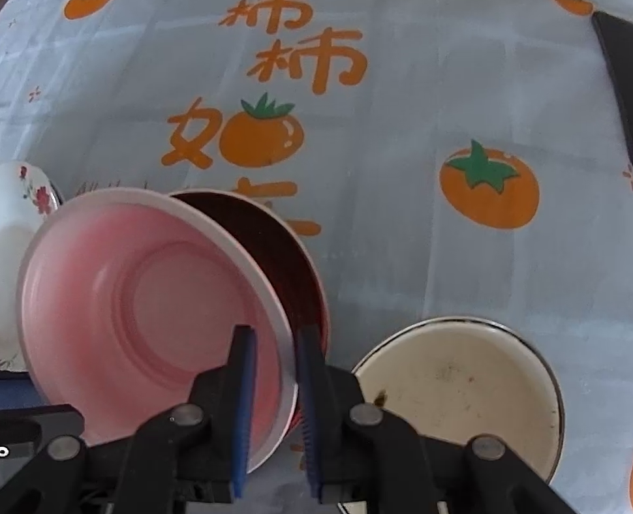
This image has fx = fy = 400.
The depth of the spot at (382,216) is 22.3 centimetres.
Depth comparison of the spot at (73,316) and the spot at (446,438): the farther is the spot at (446,438).
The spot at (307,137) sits 24.4 centimetres from the camera.
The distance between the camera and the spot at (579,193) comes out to 21.0 centimetres.
